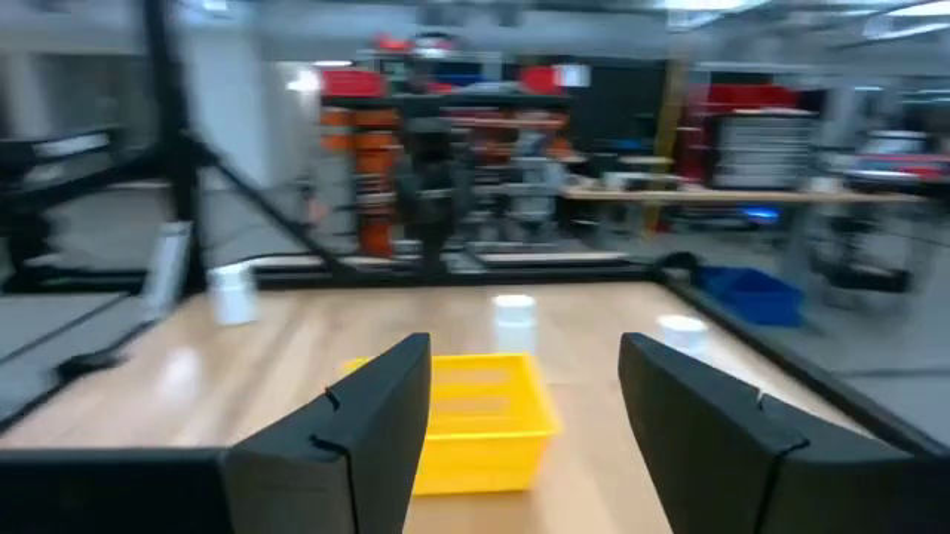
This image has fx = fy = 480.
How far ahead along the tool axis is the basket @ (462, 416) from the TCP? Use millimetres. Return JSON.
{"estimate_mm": 236}

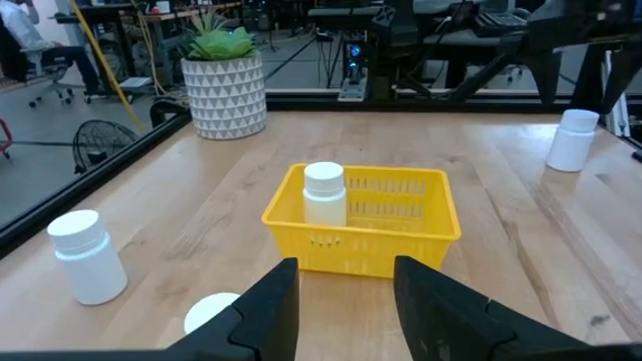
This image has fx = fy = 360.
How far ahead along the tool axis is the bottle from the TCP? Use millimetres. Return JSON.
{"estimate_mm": 192}

